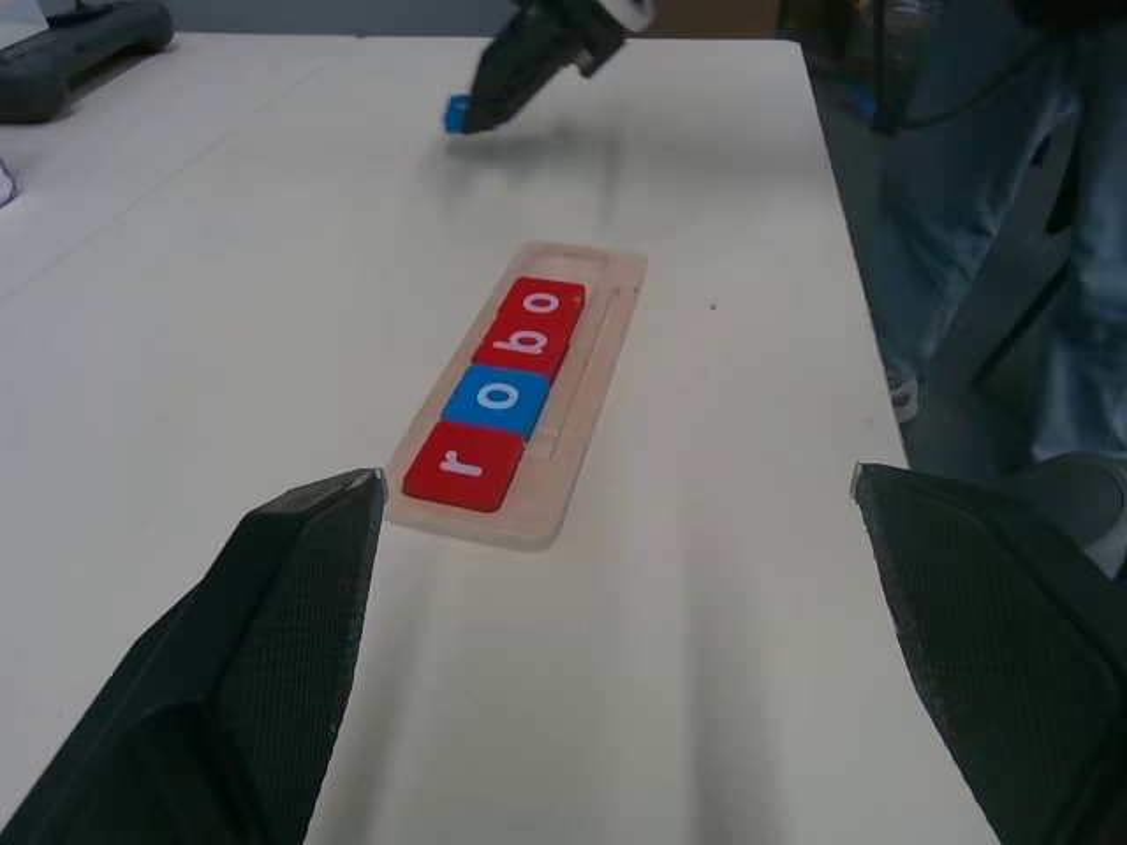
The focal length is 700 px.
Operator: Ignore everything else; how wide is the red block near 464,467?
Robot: 36 mm, roughly.
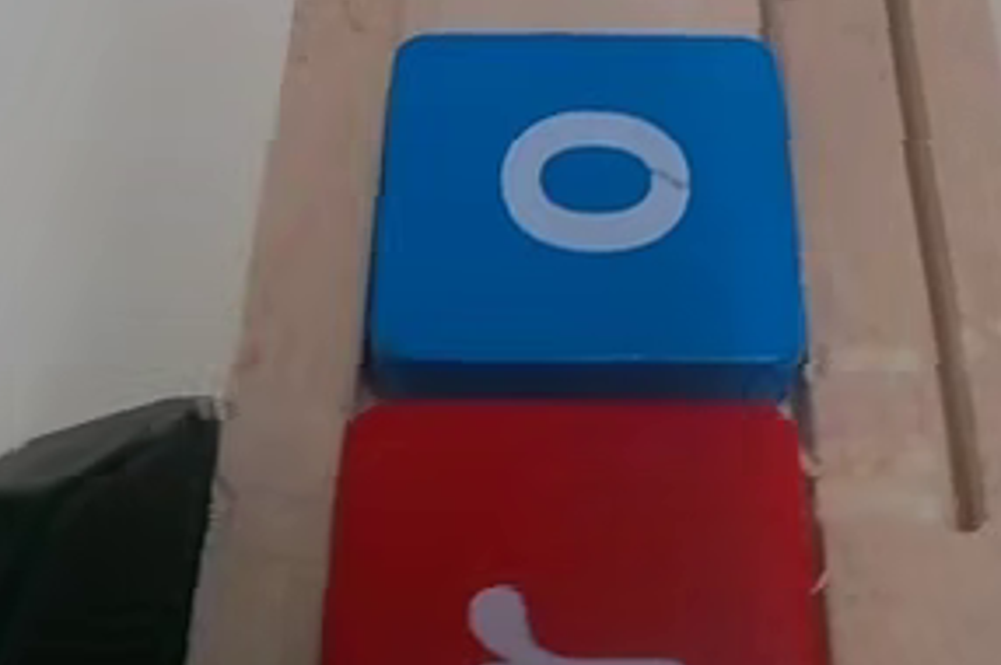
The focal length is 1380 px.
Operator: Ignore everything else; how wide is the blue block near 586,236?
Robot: 29 mm, roughly.
